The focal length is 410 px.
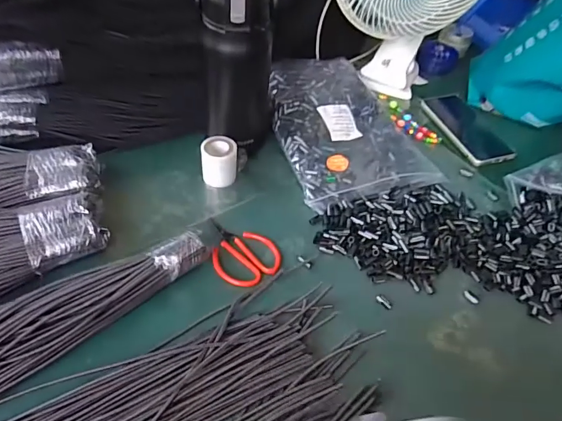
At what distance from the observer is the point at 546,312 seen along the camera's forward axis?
476mm

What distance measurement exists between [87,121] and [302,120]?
31.2 cm

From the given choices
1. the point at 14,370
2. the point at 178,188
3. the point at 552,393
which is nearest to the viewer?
the point at 14,370

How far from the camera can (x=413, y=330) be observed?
0.441 metres

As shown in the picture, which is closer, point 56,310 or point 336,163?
point 56,310

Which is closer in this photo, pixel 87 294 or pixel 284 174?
pixel 87 294

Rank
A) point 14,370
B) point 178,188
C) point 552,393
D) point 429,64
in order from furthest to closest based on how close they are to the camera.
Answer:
point 429,64 → point 178,188 → point 552,393 → point 14,370

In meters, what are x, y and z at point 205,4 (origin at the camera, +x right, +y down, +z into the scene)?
(-0.090, -0.234, 0.491)

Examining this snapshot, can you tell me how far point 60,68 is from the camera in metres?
0.555

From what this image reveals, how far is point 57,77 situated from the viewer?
1.881ft

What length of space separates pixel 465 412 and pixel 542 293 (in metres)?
0.189

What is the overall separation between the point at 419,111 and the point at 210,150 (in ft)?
1.285

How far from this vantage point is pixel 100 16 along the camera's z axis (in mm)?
562

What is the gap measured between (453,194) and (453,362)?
255 mm

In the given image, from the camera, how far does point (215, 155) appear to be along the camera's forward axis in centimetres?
53.2

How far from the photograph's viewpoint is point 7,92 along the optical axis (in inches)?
22.10

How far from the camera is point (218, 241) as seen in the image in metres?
0.495

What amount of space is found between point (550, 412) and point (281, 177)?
1.331ft

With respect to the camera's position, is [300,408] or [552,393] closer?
[300,408]

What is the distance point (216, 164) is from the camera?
535mm

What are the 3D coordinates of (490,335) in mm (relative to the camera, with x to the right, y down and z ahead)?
(225, 138, 448)

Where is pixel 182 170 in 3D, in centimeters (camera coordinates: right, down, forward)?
(-14.7, -5.7, 59.3)

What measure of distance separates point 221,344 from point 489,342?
28.9 centimetres
